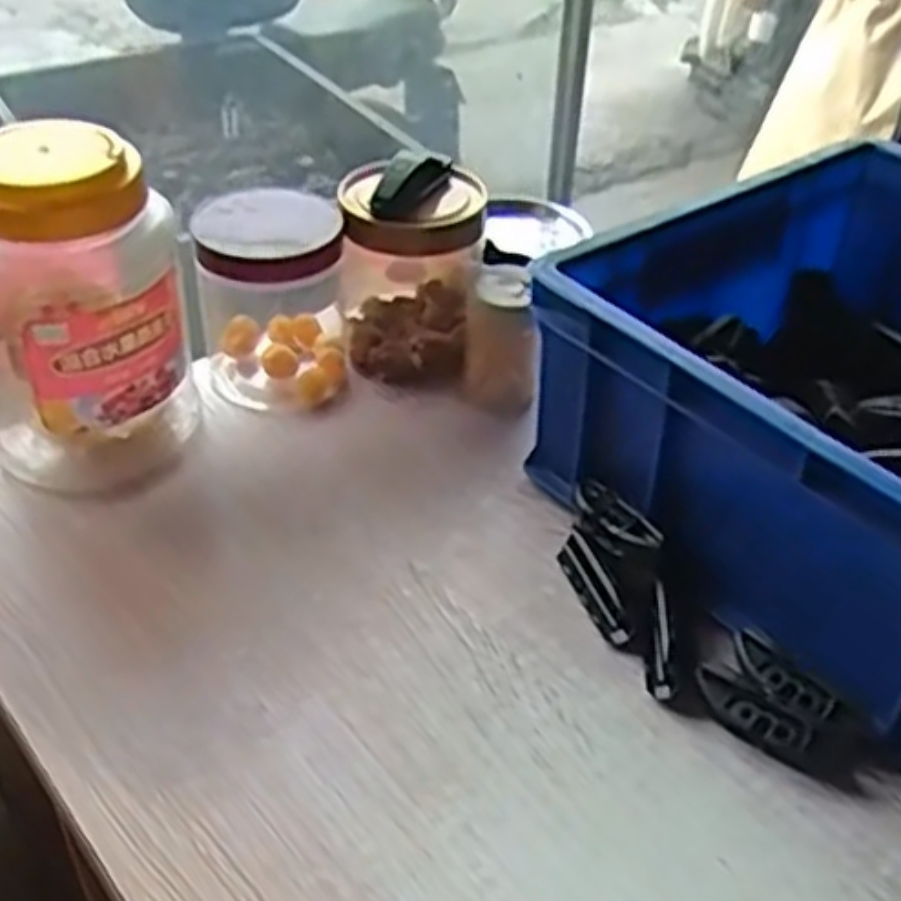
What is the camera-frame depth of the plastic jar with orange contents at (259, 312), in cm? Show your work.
Opposite edges: (268, 187), (268, 410)
Real span across the line of sight ≈ 13.2 cm
Span in the image = 410 − 187 = 223 px
Focal length ≈ 1080 px
Depth = focal length × real span ÷ span in the image = 1080 × 13.2 ÷ 223 = 63.9 cm
